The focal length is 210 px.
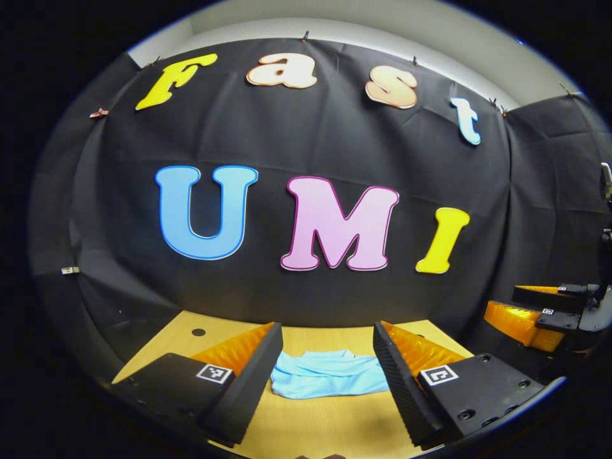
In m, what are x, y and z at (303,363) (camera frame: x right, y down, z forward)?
(-0.021, 0.463, 0.497)

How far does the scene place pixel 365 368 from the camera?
46.4 centimetres

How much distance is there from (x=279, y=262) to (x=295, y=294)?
0.14 metres

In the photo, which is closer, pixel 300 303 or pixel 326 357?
pixel 326 357

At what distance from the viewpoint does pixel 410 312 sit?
70.5 cm

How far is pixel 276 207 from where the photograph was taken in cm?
56.9

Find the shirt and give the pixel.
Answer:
[329,375]

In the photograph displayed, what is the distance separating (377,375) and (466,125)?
1.11 m

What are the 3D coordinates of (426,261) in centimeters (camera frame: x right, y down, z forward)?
(44.0, 13.2, 64.5)

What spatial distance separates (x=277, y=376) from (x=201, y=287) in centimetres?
41.2

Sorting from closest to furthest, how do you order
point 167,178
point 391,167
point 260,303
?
point 167,178, point 391,167, point 260,303

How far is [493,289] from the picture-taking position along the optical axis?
627 mm

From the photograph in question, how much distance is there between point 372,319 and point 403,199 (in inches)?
21.05

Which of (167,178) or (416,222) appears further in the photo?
(416,222)

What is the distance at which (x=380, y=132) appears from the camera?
1.813 ft

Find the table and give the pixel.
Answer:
(331, 427)

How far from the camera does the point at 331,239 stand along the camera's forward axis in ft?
1.97

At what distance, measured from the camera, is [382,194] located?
1.921 ft

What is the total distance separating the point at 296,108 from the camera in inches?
20.58
